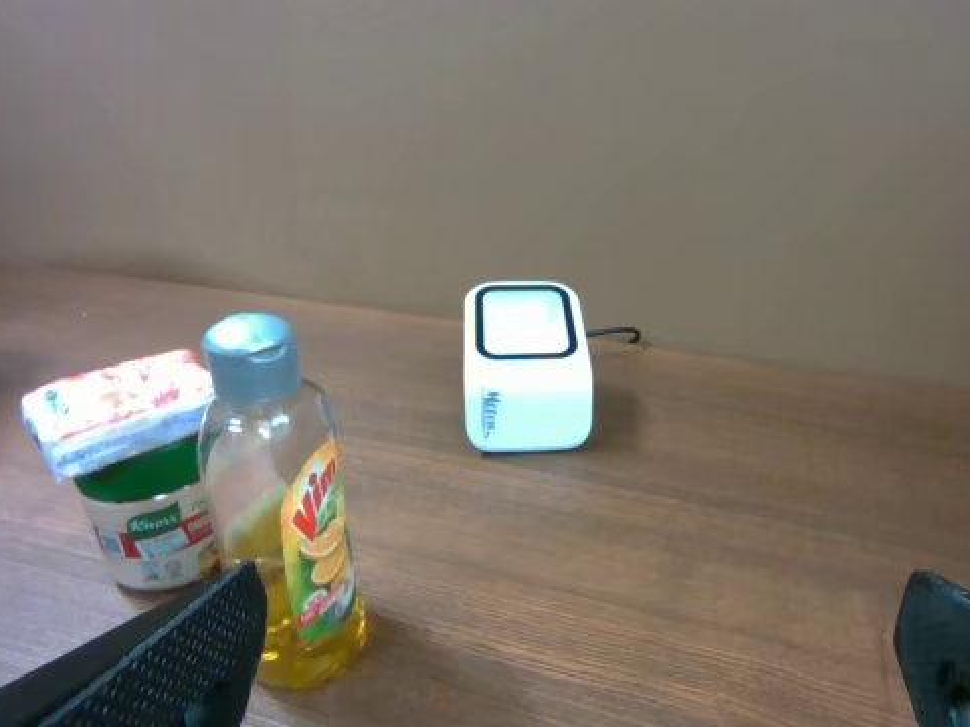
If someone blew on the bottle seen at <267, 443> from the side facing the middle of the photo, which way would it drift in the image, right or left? Left
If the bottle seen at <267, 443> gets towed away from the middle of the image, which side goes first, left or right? Left
